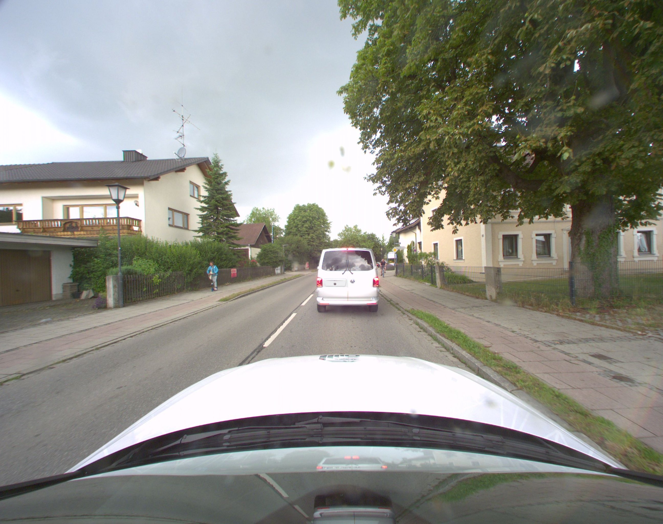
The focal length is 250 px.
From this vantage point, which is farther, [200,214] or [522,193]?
[200,214]

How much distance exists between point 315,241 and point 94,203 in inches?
1473

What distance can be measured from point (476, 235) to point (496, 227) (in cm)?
113

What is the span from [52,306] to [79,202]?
10.1 m

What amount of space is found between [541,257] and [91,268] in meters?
24.3

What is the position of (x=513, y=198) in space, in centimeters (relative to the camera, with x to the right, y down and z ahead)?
(727, -249, 1016)

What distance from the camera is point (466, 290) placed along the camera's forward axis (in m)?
10.1

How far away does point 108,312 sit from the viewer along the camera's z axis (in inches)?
312

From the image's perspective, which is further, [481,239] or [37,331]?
[481,239]

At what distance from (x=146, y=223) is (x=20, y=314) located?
871cm

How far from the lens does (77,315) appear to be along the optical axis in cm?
751

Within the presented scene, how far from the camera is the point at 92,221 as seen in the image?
14.6 meters

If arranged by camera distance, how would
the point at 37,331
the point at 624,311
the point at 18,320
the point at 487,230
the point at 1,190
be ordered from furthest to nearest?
the point at 1,190 > the point at 487,230 > the point at 18,320 > the point at 37,331 > the point at 624,311

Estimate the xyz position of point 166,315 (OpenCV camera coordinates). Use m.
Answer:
(-5.20, 1.64, 7.59)

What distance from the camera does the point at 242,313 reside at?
7.63 m

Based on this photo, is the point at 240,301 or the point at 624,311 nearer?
the point at 624,311

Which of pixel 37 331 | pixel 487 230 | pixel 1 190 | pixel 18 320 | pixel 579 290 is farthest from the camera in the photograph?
pixel 1 190

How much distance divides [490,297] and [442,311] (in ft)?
8.33

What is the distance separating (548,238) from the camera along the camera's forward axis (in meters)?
14.6

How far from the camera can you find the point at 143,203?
1553cm

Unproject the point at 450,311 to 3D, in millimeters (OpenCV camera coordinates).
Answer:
(3206, 1409, 6943)

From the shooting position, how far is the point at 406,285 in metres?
14.5

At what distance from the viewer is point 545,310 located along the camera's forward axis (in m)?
6.06
